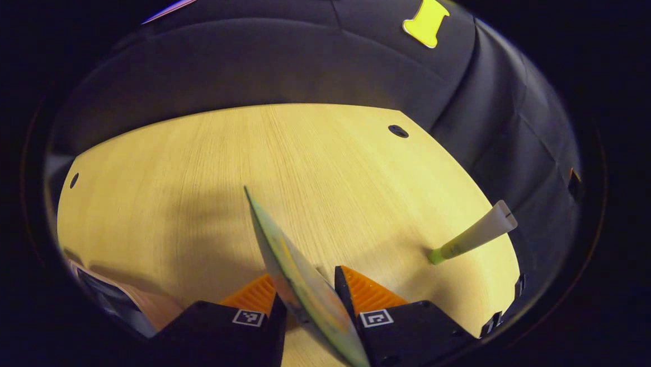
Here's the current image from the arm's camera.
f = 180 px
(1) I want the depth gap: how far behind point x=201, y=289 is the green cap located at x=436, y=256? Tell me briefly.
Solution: by 7.2 centimeters
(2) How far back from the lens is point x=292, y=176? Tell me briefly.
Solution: Close to 21.4 centimeters.
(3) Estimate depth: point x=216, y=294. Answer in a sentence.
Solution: I'd estimate 10.7 centimeters.
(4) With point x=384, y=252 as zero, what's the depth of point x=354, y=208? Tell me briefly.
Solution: 2.9 centimeters more distance.
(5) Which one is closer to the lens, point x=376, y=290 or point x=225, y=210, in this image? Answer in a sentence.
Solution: Point x=376, y=290 sits closer.
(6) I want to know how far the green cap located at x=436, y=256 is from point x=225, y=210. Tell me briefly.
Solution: ~25.7 centimeters
